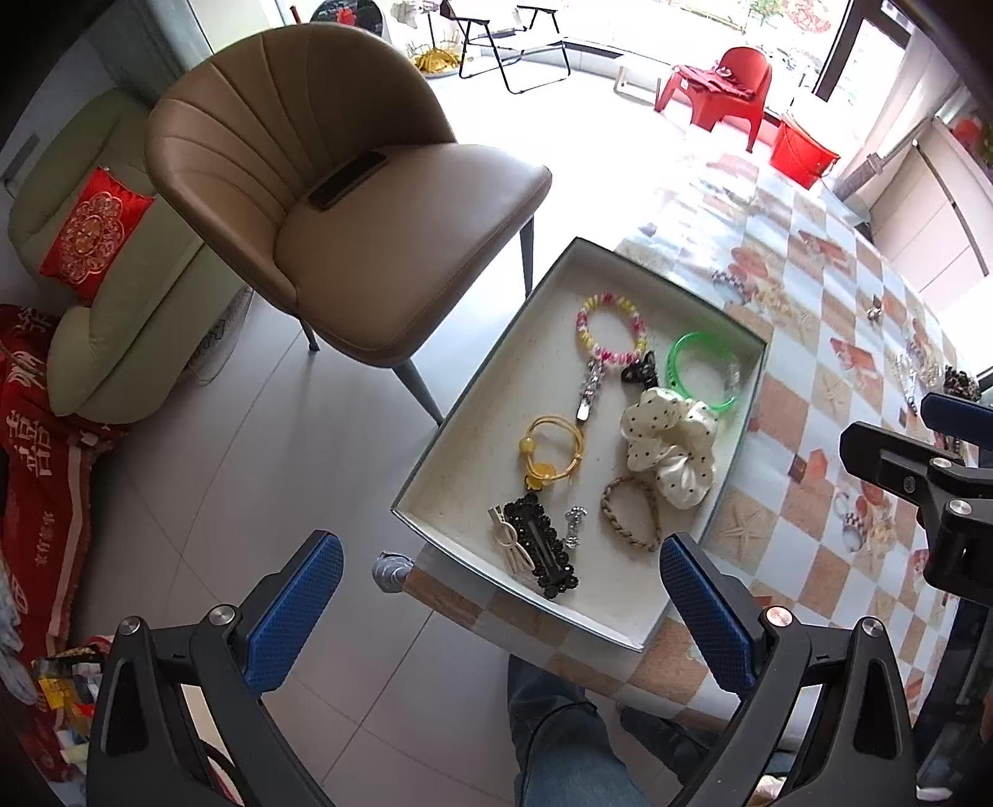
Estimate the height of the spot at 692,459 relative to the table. 2.7 cm.
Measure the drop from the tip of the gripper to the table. 16.5 cm.
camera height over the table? 30.0 cm.
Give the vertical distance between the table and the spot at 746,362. 1.7 cm.
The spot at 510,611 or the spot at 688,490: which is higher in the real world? The spot at 688,490.
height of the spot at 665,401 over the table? 5.7 cm.
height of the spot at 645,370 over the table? 2.0 cm.
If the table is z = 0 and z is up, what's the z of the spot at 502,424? 0.0 cm.
